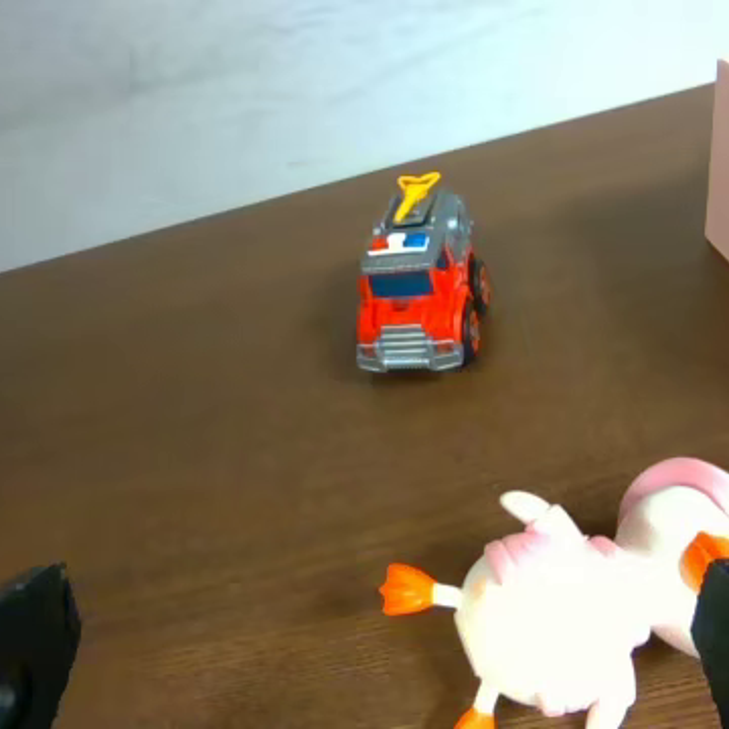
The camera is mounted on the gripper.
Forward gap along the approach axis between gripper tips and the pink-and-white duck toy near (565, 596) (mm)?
72
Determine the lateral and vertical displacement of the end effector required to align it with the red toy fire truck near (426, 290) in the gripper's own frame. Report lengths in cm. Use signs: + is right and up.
[1.8, -3.7]
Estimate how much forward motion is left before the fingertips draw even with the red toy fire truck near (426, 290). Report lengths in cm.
23.7
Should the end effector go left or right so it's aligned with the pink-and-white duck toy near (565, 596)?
right
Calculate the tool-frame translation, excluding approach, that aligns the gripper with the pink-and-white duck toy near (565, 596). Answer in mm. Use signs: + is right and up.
[52, -73]
